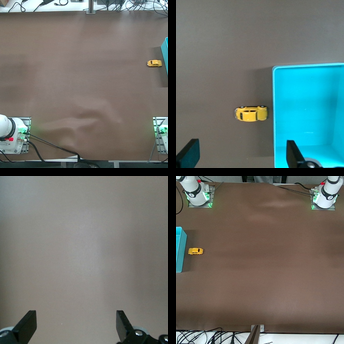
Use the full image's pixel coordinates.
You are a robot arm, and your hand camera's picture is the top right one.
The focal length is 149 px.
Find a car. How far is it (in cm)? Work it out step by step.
Position in the image: (251, 113)
Endpoints: (235, 114), (267, 113)
Size in the image = √((267 − 235)² + (114 − 113)²) = 32 px
Actual size ≈ 10.8 cm
Distance = focal length × actual size / size in the image = 149 × 10.8 / 32 = 50.3 cm
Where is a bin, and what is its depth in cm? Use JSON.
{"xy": [310, 107], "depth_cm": 50.9}
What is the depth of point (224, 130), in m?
0.533
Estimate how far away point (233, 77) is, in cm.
48.2
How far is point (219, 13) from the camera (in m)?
0.432
